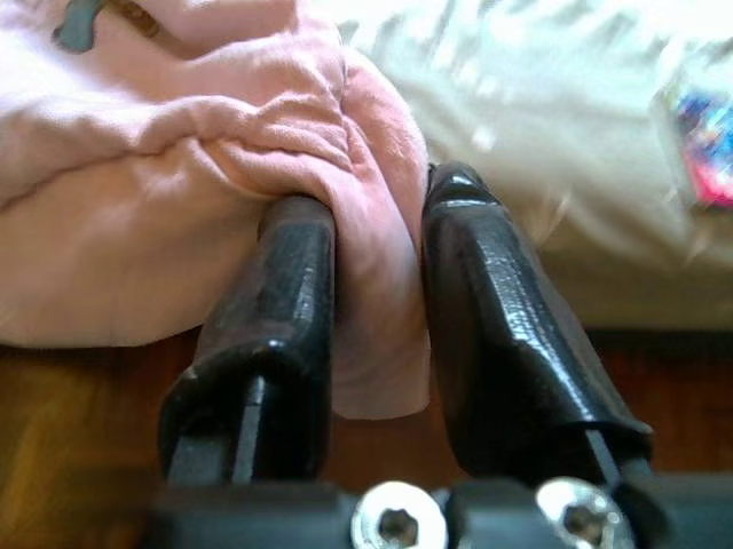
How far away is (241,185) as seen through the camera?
84 millimetres

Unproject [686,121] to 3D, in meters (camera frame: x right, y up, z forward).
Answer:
(0.436, 0.197, 0.602)

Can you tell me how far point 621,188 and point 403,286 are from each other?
0.53 metres

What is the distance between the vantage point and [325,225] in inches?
2.85

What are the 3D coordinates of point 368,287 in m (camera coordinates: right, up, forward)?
(0.001, -0.003, 0.079)

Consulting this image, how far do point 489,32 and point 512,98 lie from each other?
92mm

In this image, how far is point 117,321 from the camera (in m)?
0.10

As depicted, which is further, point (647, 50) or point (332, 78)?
point (647, 50)

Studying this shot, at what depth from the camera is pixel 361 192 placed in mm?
82

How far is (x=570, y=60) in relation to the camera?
0.56 meters

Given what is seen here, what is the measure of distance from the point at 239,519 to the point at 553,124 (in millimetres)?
549

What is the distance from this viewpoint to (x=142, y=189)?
93 mm

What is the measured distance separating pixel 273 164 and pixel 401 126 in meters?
0.03

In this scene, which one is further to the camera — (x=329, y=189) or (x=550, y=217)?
(x=550, y=217)

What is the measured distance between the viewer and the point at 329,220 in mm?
75

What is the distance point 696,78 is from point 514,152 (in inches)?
15.77

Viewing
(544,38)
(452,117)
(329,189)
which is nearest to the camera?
(329,189)

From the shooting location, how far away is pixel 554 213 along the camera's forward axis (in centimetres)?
48.0

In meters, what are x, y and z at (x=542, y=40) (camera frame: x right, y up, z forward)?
(0.223, 0.281, 0.554)

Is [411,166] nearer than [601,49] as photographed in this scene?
Yes

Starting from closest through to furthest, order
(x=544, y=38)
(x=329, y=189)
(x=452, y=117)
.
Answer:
(x=329, y=189) < (x=452, y=117) < (x=544, y=38)

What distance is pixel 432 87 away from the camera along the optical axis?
46.7 centimetres
